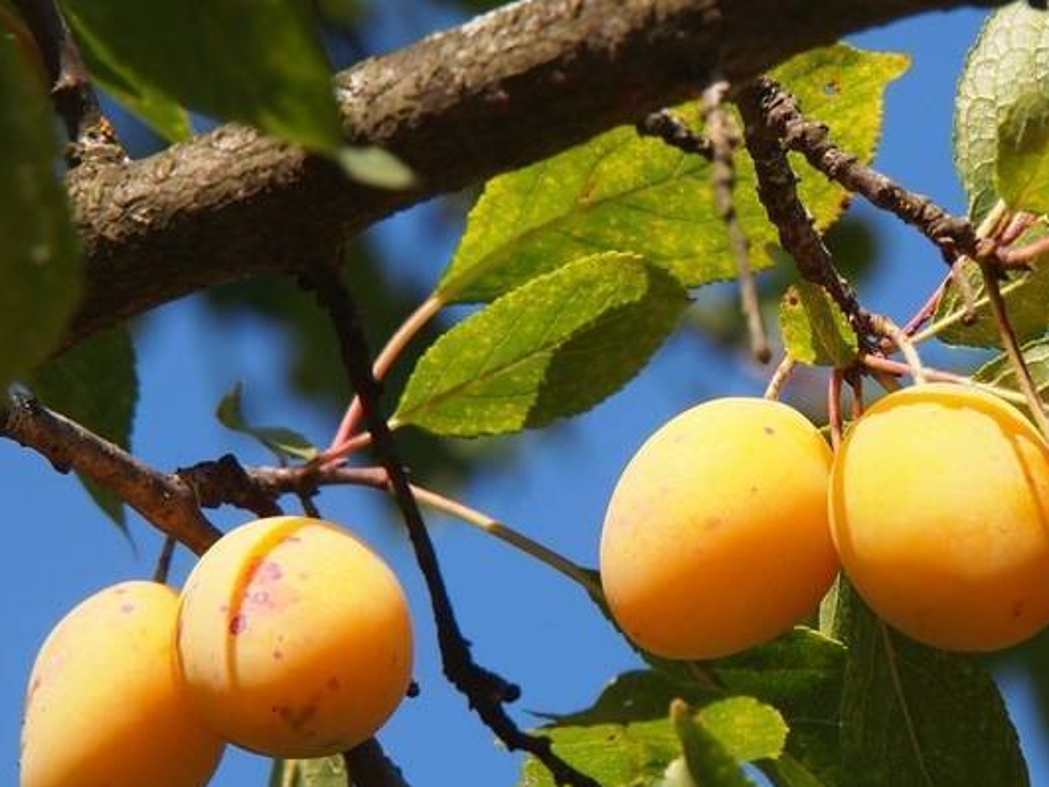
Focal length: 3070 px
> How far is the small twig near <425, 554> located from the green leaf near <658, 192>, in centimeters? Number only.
7.2
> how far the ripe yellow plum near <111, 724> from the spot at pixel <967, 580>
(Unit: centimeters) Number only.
12.4
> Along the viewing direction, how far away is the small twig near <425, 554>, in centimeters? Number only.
43.7
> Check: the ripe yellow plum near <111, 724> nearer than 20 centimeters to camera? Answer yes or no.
No.
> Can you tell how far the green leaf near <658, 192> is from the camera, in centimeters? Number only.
47.1
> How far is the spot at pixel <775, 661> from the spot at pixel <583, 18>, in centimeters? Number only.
12.2
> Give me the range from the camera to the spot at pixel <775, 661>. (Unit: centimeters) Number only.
46.3
